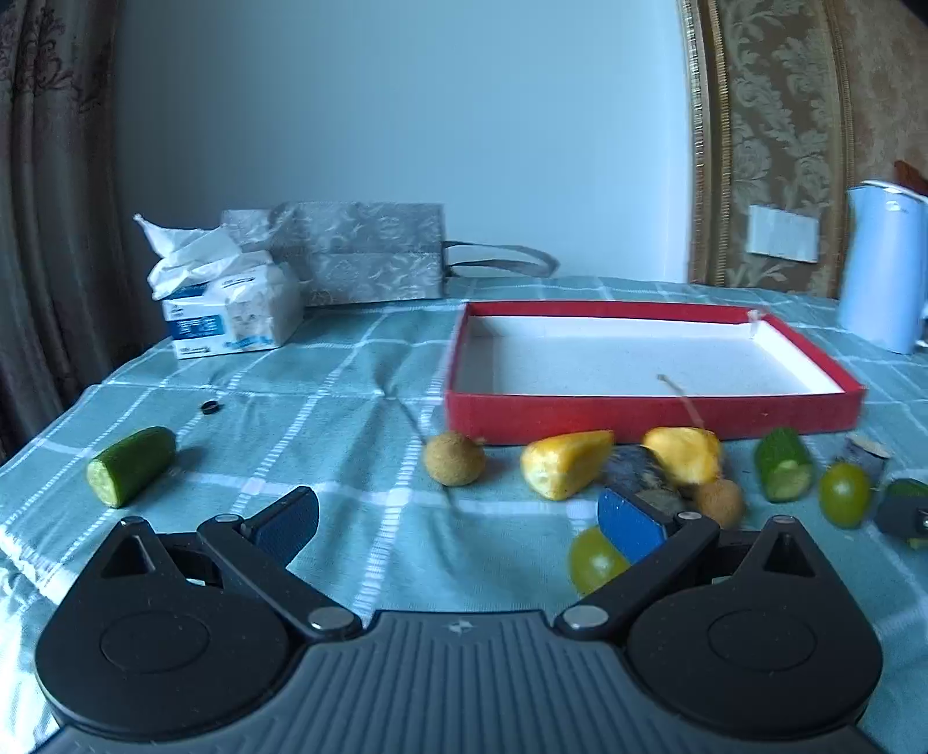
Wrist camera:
- If a tool must reach the brown round fruit at <452, 456> from the side not facing the green tomato at <594, 561>, is that left or right, from the camera's view?
= left
- If the green tomato at <594, 561> and the brown round fruit at <452, 456> were slid sideways until both sat on one line of sight from the camera, which would block the view of the other, the brown round fruit at <452, 456> or the green tomato at <594, 561>?
= the green tomato
- If some code reports x(the green tomato at <594, 561>) < x(the brown round fruit at <452, 456>) for this photo, which way across the image, right or left, does its x-axis run?
= left
